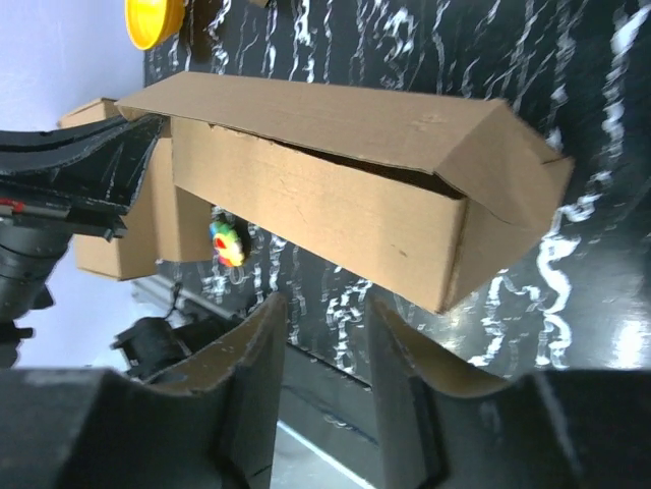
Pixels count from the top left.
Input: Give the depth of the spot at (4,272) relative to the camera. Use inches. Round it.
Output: 12 inches
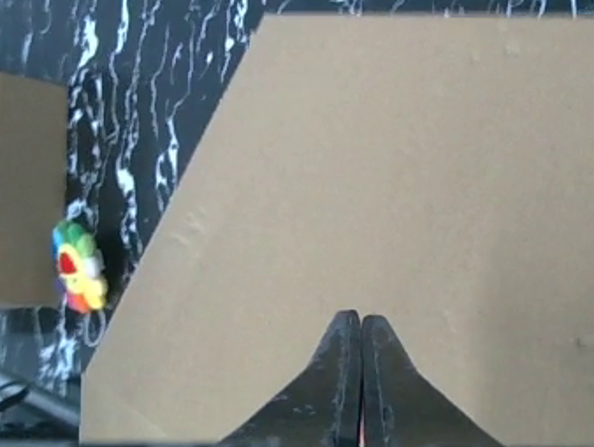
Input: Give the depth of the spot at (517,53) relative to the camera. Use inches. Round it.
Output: 9 inches
